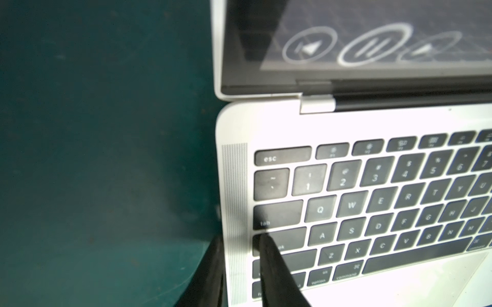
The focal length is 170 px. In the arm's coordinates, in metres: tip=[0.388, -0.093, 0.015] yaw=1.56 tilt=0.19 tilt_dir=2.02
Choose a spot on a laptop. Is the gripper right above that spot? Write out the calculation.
Laptop: pixel (354, 126)
Going straight down, the gripper lands at: (243, 246)
Offset right in the image: about 0.048 m
Offset up in the image: about 0.063 m
Image right, in the arm's axes = (cos(yaw), sin(yaw)) = (cos(1.56), sin(1.56)) = (0.011, 1.000)
Image up, in the arm's axes = (-sin(yaw), cos(yaw)) = (-1.000, 0.011)
Move = offset right * image right + offset up * image up = 0.048 * (0.011, 1.000) + 0.063 * (-1.000, 0.011) = (-0.062, 0.049) m
Goal = tip + move = (0.388, -0.093) + (-0.062, 0.049) = (0.326, -0.044) m
Length of the move = sqrt((-0.062)^2 + 0.049^2) = 0.079 m
Lined up (within 0.02 m)? 0.079 >= 0.02, so no
